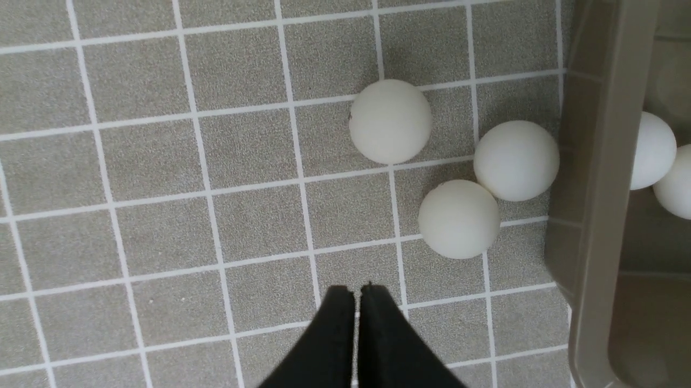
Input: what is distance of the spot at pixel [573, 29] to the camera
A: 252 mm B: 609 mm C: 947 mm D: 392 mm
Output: A: 252 mm
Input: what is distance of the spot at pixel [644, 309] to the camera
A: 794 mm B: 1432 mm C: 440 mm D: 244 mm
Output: D: 244 mm
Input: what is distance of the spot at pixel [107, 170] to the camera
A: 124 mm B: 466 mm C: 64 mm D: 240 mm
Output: D: 240 mm
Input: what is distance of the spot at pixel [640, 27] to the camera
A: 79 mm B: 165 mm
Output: B: 165 mm
